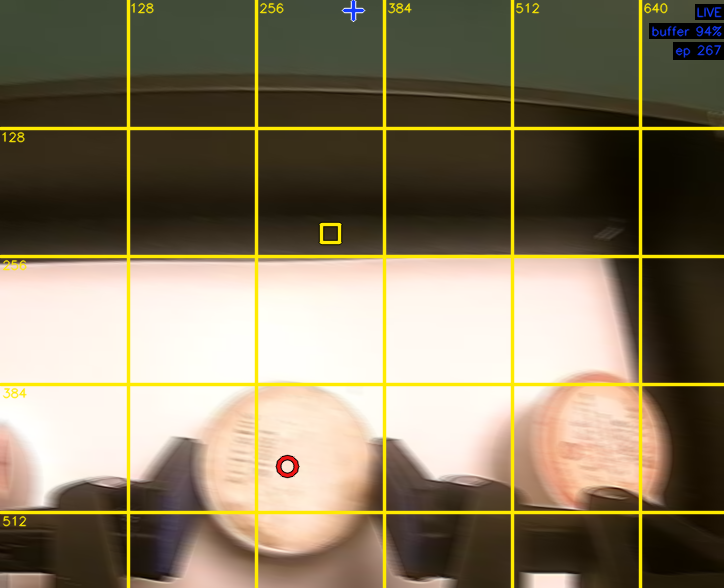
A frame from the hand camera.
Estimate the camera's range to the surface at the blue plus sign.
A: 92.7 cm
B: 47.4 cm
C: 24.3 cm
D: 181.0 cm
C
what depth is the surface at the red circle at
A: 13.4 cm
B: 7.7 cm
A
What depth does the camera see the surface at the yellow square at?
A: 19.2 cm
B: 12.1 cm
A
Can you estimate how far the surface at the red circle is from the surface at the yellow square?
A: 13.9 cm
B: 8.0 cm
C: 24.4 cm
B
